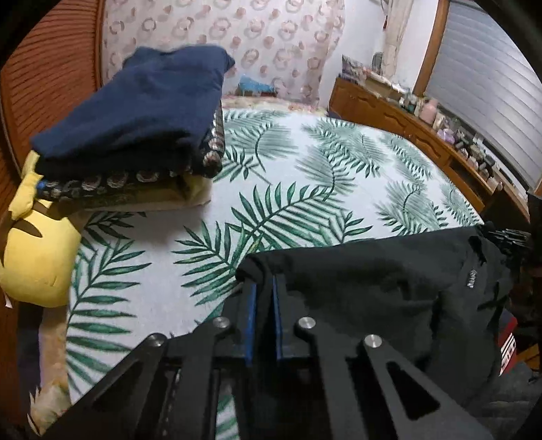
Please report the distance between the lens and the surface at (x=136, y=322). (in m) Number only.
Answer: 0.099
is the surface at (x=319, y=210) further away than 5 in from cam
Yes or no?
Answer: yes
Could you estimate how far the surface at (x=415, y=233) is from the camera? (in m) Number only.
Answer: 0.213
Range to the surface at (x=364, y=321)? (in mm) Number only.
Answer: 126
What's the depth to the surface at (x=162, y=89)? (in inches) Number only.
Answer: 5.9
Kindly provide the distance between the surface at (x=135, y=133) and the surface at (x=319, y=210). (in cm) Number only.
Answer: 16.7
